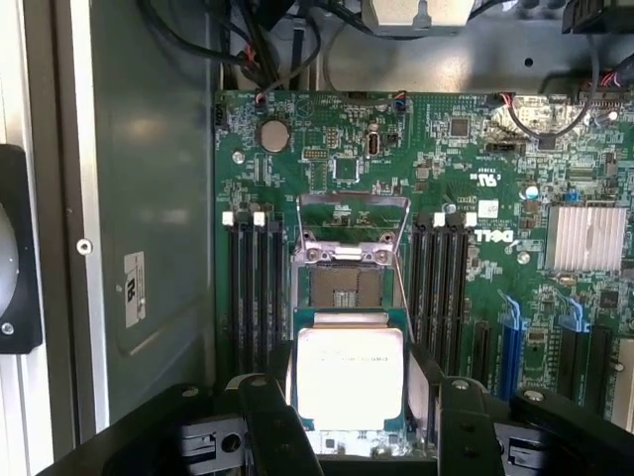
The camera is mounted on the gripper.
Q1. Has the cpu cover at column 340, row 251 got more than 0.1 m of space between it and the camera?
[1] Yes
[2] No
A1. [1]

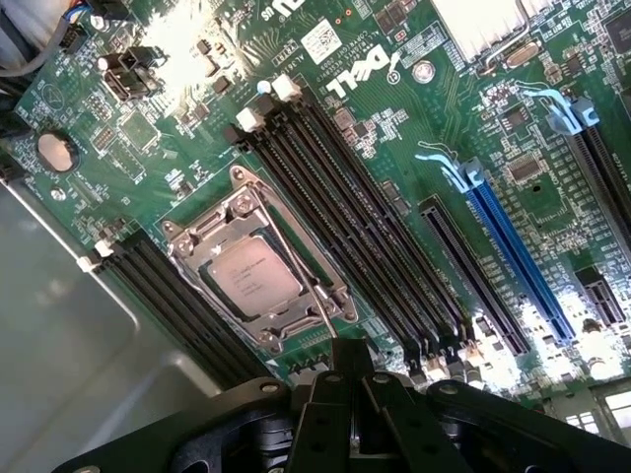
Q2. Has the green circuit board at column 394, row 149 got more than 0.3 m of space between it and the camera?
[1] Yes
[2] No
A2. [2]

